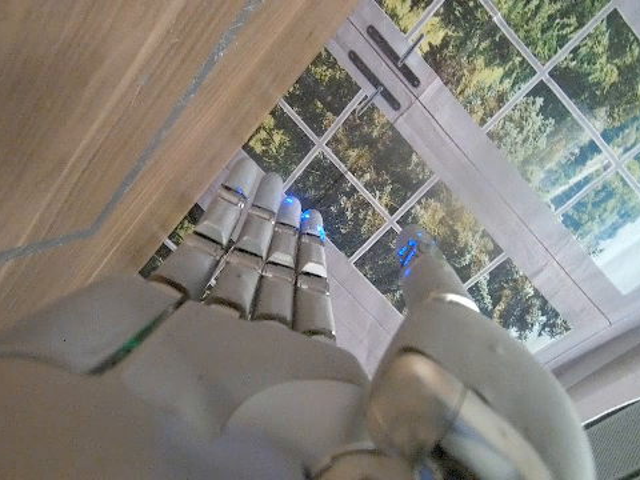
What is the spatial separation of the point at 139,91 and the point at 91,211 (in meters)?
0.134

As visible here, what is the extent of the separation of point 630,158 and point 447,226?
285 mm

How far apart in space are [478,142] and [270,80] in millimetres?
371

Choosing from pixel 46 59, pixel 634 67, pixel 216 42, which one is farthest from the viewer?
pixel 634 67

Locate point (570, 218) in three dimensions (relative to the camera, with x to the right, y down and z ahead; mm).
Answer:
(436, -34, 520)

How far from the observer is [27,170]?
199 mm

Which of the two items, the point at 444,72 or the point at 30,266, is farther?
the point at 444,72

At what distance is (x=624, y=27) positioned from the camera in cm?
44.7

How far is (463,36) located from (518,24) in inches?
3.09

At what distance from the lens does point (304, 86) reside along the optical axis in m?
0.551

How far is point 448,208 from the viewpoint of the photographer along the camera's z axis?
22.06 inches

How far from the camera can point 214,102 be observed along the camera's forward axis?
1.009ft

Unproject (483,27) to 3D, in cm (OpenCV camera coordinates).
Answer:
(25.9, -31.1, 48.3)

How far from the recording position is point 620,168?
19.15 inches

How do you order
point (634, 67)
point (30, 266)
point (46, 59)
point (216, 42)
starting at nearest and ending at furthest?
point (46, 59) → point (216, 42) → point (30, 266) → point (634, 67)

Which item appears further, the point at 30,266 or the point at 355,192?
the point at 355,192

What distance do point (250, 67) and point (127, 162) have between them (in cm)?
14.7

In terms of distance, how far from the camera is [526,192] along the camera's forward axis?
0.526 metres

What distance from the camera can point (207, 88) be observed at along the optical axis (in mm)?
282

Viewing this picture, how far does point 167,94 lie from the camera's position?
0.808 feet

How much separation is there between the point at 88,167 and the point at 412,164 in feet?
1.577

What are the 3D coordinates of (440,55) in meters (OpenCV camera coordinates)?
(0.200, -0.282, 0.504)

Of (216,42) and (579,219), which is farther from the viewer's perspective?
(579,219)
